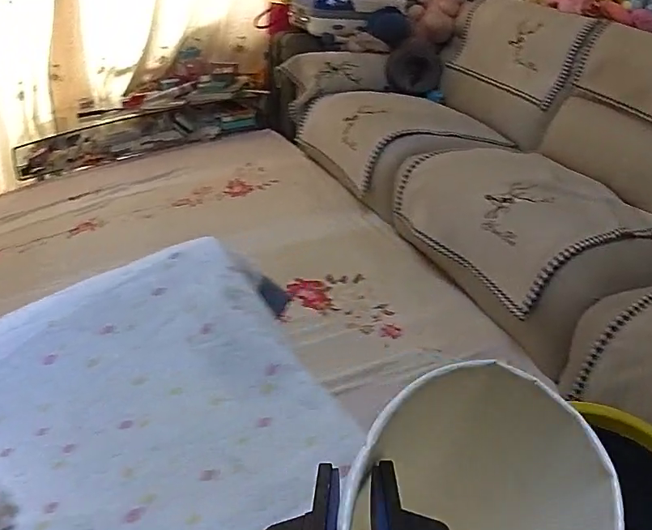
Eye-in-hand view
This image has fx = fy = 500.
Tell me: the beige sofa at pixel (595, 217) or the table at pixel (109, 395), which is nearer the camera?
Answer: The table
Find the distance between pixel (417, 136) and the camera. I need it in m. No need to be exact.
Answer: About 1.54 m
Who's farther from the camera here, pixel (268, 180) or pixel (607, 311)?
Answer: Pixel (268, 180)
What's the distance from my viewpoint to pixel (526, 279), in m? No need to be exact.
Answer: About 1.01 m
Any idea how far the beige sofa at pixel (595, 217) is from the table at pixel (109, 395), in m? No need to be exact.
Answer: About 1.12 m
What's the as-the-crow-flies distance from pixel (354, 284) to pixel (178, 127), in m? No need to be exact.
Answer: About 1.47 m
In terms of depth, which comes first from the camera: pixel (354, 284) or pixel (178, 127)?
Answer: Pixel (354, 284)
